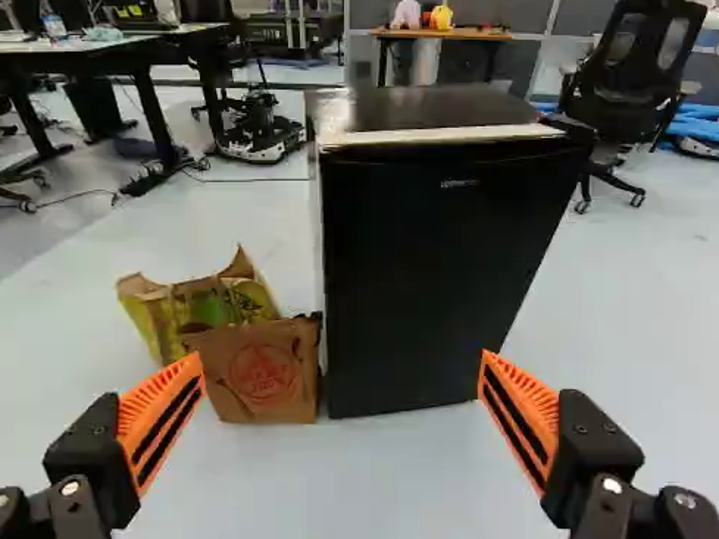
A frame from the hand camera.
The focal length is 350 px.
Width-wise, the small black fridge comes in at 0.45 m.
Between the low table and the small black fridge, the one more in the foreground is the small black fridge.
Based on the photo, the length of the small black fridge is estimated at 0.82 m.
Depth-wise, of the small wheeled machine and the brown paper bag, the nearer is the brown paper bag.
